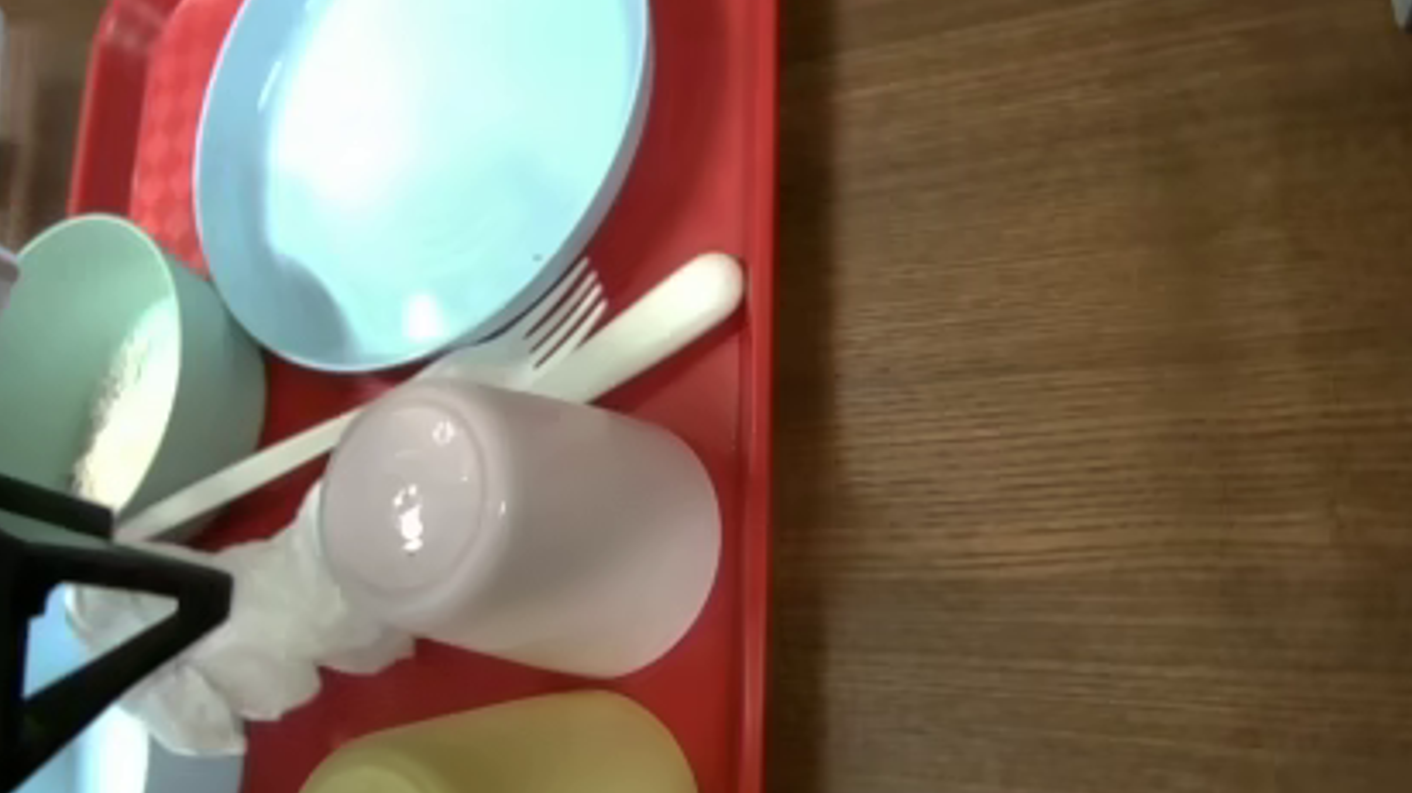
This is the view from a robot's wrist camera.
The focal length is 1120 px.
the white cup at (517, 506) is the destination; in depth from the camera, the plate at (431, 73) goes closer
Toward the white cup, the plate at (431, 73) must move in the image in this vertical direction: down.
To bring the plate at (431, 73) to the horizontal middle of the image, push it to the right.
